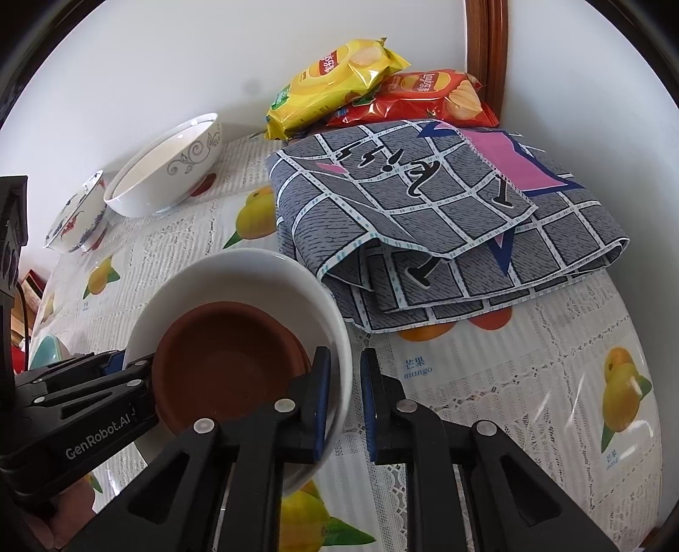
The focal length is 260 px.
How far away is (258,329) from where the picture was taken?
12.1 cm

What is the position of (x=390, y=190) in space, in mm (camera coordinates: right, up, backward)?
(32, 70, -173)

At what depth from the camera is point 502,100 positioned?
1.034ft

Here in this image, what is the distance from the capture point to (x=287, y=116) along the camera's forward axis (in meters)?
0.255

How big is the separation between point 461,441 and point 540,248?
0.480 ft

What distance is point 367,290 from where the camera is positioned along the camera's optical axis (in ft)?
0.483

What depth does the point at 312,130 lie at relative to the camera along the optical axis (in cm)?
29.1

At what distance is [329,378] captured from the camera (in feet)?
0.313

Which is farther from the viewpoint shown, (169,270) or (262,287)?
(169,270)

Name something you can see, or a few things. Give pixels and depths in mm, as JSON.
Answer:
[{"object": "white bowl", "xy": [237, 272], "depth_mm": 132}, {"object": "folded grey checked cloth", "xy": [424, 221], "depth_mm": 153}, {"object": "brown saucer", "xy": [229, 361], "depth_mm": 120}]

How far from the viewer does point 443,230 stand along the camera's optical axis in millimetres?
150

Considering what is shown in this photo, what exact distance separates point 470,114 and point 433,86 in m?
0.062

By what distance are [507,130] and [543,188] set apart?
108 mm

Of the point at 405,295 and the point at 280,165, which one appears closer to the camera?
the point at 405,295

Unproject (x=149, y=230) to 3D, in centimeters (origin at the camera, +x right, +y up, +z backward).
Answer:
(-24.6, 7.4, -25.6)

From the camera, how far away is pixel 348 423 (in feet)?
0.430

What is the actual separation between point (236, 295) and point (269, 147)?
0.265 m

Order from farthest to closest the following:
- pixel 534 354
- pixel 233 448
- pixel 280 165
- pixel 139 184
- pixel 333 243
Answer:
1. pixel 139 184
2. pixel 280 165
3. pixel 534 354
4. pixel 333 243
5. pixel 233 448
